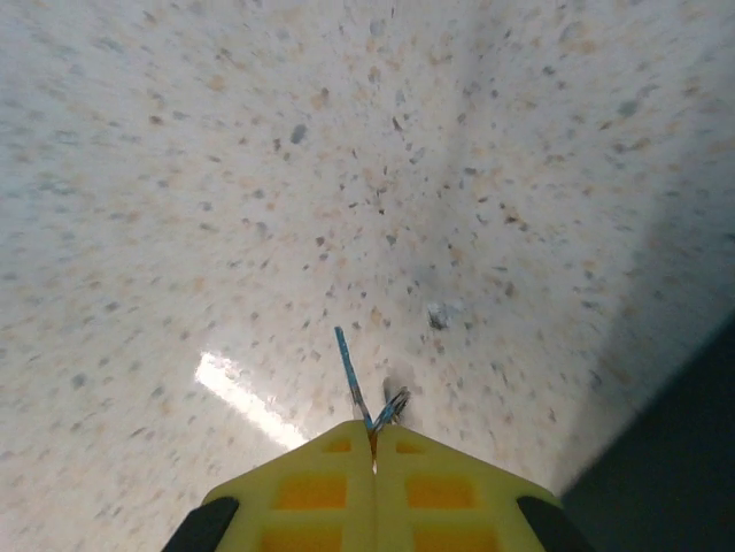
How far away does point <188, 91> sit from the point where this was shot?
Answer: approximately 4.9 inches
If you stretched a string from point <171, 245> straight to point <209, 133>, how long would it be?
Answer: approximately 1.3 inches
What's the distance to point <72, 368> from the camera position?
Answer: approximately 5.6 inches
